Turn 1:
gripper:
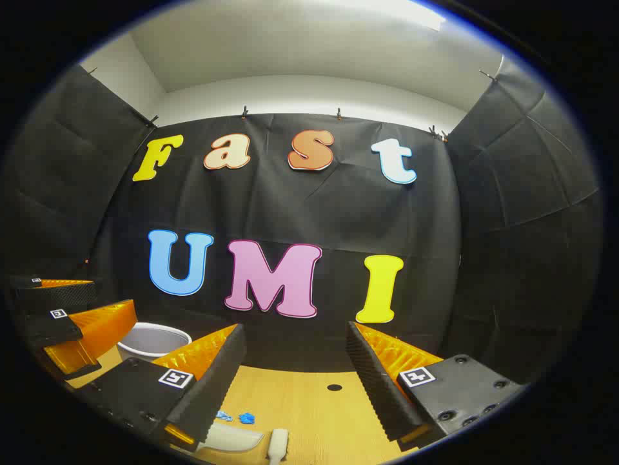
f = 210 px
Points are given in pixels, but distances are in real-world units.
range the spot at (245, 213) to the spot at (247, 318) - 46.8 cm
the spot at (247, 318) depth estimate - 68.9 cm
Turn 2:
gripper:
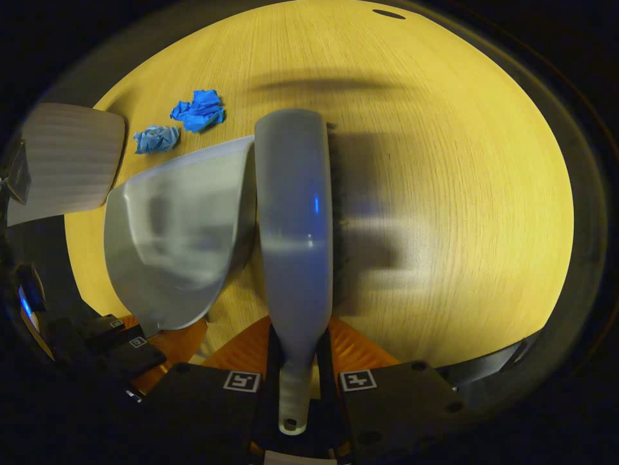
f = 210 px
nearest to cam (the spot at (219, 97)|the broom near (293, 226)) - the broom near (293, 226)
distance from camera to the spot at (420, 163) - 11.9 cm
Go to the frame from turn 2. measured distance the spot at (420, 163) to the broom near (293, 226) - 10.1 cm
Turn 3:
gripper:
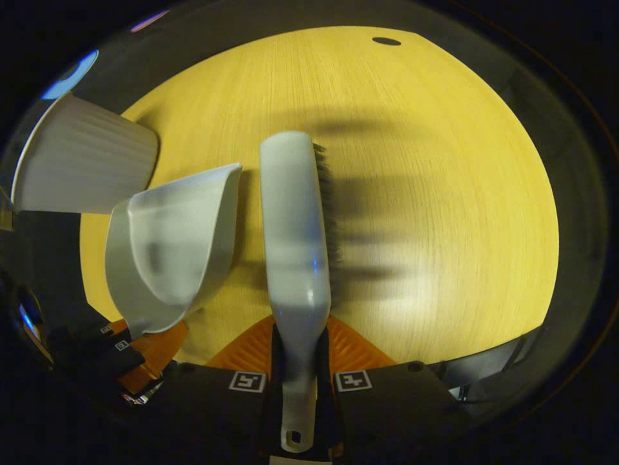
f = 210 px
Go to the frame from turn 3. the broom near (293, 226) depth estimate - 10.9 cm
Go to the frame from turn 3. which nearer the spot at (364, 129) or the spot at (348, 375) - the spot at (348, 375)
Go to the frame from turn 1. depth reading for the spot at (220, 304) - 69.7 cm
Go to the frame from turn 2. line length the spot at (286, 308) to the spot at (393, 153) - 12.7 cm
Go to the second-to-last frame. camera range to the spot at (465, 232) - 11.9 cm
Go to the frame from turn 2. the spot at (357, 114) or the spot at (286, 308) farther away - the spot at (357, 114)
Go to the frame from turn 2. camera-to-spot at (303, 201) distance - 8.9 cm
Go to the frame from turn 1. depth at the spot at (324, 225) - 78.6 cm
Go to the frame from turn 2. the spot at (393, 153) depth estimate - 12.2 cm
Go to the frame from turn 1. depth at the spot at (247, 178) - 82.6 cm
